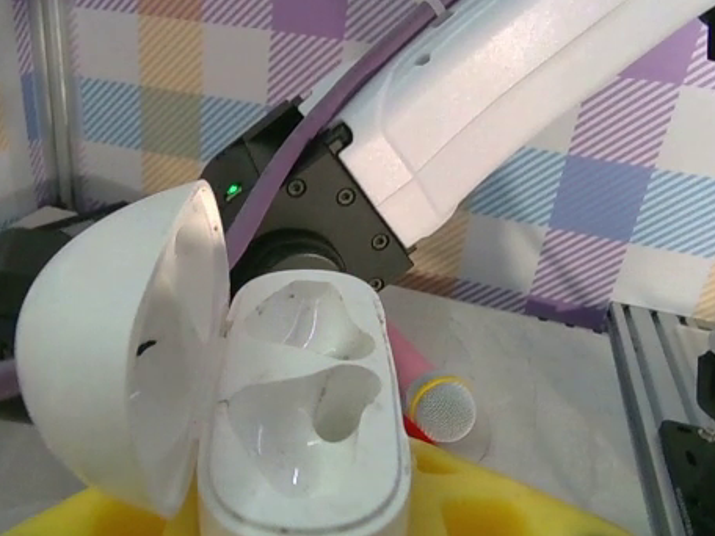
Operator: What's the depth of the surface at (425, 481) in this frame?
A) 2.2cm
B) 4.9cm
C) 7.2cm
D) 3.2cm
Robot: C
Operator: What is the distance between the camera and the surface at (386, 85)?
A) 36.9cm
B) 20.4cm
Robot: B
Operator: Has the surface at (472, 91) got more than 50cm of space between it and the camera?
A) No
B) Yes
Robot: A
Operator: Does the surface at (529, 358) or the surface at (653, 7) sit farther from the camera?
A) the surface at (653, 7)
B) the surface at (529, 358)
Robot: B
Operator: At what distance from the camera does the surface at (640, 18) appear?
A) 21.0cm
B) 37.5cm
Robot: A
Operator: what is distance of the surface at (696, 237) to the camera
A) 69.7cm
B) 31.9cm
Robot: A
